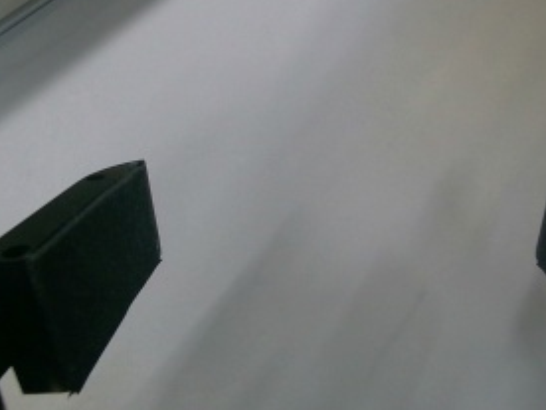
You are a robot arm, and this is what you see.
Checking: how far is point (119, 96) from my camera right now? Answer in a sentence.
The camera sees point (119, 96) at a depth of 0.174 m.
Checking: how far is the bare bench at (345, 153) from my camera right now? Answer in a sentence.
The camera sees the bare bench at (345, 153) at a depth of 0.148 m.
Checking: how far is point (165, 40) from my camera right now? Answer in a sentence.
The camera sees point (165, 40) at a depth of 0.185 m.
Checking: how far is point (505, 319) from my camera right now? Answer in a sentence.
The camera sees point (505, 319) at a depth of 0.116 m.
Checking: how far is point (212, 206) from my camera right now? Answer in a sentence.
The camera sees point (212, 206) at a depth of 0.146 m.
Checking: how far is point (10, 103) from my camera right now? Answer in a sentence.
The camera sees point (10, 103) at a depth of 0.180 m.
